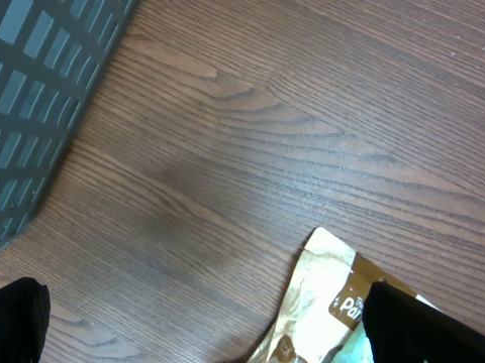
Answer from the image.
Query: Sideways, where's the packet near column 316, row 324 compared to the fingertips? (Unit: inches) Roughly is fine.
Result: Right: 4 in.
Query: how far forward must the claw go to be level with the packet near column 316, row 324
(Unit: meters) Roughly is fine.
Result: 0.14 m.
